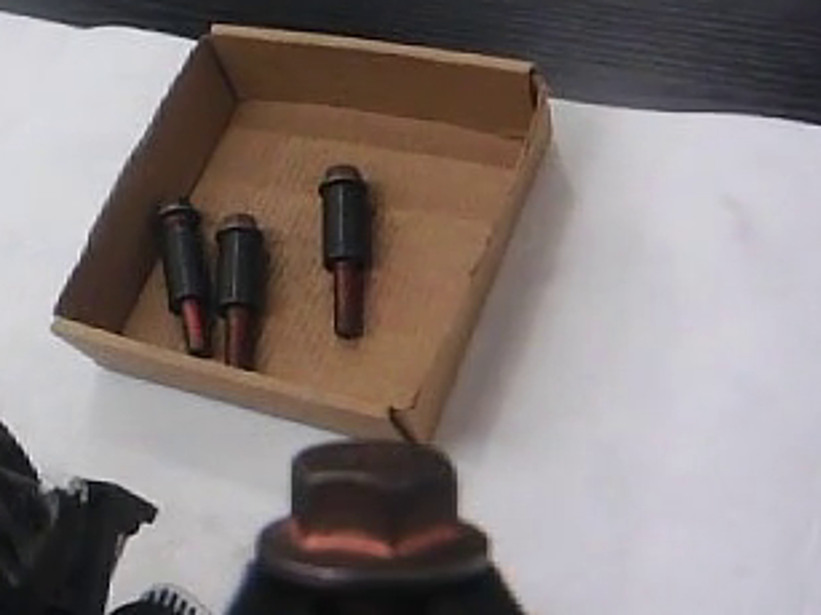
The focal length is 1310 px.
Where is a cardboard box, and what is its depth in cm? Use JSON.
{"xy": [480, 279], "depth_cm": 48.5}
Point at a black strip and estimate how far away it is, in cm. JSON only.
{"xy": [800, 38], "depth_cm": 53.2}
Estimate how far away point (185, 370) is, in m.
0.49
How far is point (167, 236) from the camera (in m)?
0.55
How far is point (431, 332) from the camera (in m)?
0.51
